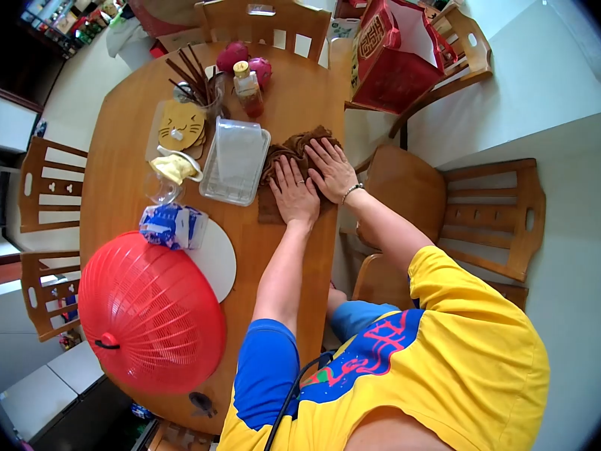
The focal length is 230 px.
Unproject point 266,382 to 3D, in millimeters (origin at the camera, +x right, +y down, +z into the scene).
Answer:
(-41, 187, 225)

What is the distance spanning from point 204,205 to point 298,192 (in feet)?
0.792

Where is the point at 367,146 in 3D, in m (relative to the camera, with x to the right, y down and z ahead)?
(0.498, -0.584, 1.589)

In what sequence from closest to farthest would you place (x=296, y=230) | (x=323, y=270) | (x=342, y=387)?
(x=342, y=387)
(x=296, y=230)
(x=323, y=270)

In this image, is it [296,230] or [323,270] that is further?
[323,270]

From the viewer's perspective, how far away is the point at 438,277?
11.11 inches

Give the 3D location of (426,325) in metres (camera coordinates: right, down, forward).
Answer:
(0.159, 0.125, 0.239)

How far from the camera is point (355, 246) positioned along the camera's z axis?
131.7 cm

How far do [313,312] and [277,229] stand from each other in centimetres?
22.9

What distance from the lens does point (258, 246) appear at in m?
0.552

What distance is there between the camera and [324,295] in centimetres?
56.1

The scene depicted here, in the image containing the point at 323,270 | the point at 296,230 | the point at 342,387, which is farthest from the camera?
the point at 323,270

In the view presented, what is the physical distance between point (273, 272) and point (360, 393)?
0.764 feet

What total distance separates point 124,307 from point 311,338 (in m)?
0.466

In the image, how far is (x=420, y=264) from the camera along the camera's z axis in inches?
13.09

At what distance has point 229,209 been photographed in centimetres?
55.3

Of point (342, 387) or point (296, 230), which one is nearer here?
point (342, 387)

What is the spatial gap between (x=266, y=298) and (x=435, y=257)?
0.273 m

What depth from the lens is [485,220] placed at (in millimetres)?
693

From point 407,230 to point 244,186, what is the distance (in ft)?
1.217

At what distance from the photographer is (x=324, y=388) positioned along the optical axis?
25.0 cm

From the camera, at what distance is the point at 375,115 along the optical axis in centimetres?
142.2
